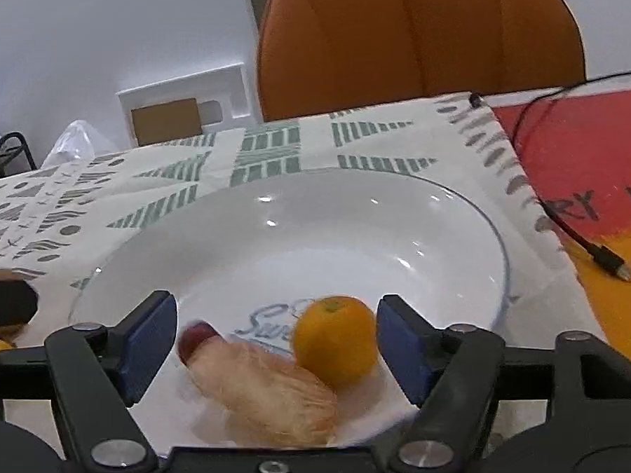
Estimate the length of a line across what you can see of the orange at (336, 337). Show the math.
True span ~ 3.7 cm
Endpoints: (302, 312), (374, 366)
Span in pixels = sqrt((374 - 302)**2 + (366 - 312)**2) = 90 px
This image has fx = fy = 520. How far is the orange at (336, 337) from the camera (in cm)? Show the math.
Distance from the camera = focal length * true span / span in pixels = 520 * 3.7 / 90 = 21.4 cm
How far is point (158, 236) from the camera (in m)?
0.304
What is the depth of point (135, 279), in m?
0.279
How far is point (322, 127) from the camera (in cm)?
49.3
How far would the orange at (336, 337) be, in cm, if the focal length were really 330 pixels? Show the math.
Distance from the camera = focal length * true span / span in pixels = 330 * 3.7 / 90 = 13.6 cm
